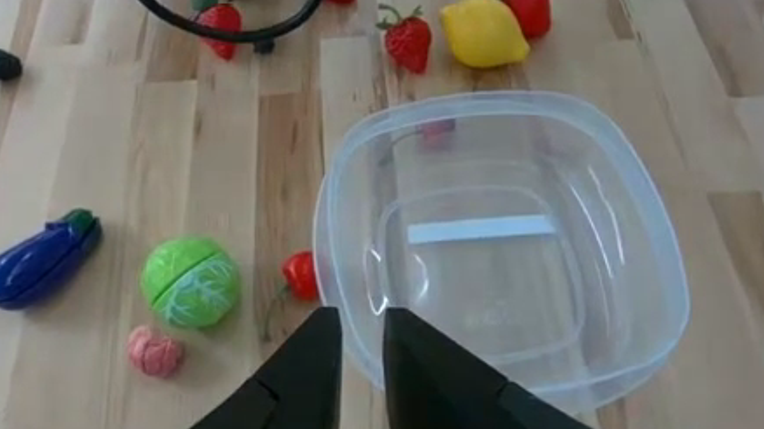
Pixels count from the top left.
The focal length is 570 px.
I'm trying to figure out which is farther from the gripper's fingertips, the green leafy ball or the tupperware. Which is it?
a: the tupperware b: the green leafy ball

a

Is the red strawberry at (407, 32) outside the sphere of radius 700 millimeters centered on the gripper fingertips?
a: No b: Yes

a

